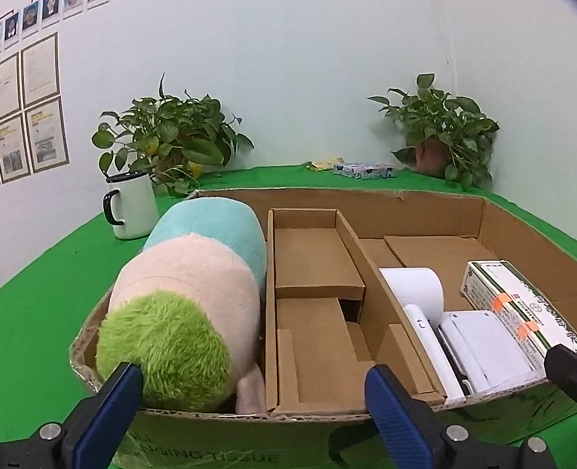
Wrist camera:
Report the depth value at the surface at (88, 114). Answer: It's roughly 110.6 cm from the lens.
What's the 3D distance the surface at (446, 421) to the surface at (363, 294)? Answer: My estimate is 13.9 cm.
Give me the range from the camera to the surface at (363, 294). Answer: Depth: 24.4 cm.
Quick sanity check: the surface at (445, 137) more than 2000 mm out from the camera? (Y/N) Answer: N.
